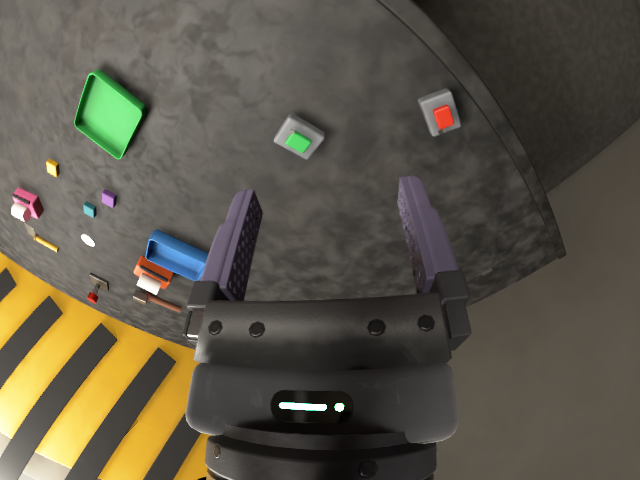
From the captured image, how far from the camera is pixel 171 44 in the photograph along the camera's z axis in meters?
0.211

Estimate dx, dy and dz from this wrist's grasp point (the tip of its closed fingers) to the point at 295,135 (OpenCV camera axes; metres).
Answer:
(-0.031, -0.095, 0.157)

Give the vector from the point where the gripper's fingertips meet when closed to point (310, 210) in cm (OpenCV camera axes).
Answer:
(-1.8, -2.3, 28.1)

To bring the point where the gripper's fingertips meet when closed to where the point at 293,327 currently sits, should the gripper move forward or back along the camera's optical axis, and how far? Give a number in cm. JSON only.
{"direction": "back", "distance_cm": 6.1}

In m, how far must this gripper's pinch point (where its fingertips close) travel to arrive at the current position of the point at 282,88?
0.204

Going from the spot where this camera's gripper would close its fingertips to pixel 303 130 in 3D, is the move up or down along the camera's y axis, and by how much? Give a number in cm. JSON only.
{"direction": "up", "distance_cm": 10.3}

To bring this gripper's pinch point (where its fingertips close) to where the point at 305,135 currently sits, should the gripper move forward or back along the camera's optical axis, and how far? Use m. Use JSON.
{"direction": "forward", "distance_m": 0.165}

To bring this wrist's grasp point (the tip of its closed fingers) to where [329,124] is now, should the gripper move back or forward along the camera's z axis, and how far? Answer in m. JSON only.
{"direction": "forward", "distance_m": 0.170}

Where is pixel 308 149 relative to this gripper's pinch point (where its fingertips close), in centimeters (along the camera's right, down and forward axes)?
(-1.7, -8.6, 18.0)

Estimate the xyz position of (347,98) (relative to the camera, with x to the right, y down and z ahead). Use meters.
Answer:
(0.031, -0.158, 0.271)

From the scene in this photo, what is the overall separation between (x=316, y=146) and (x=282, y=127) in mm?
46

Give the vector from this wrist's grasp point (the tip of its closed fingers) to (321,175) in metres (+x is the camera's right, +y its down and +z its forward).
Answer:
(-0.001, -0.065, 0.229)

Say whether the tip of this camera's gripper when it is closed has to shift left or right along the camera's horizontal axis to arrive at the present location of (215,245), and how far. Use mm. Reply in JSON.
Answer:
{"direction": "left", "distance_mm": 46}

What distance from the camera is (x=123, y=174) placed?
0.351 m

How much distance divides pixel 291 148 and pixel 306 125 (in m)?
0.035

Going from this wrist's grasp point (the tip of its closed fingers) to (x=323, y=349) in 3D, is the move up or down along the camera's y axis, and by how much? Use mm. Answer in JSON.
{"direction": "down", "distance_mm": 49}

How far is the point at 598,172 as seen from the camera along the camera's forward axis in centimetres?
93.4

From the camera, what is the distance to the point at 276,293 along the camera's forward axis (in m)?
0.620

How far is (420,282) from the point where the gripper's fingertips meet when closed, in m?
0.063

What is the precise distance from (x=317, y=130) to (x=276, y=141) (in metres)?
0.050
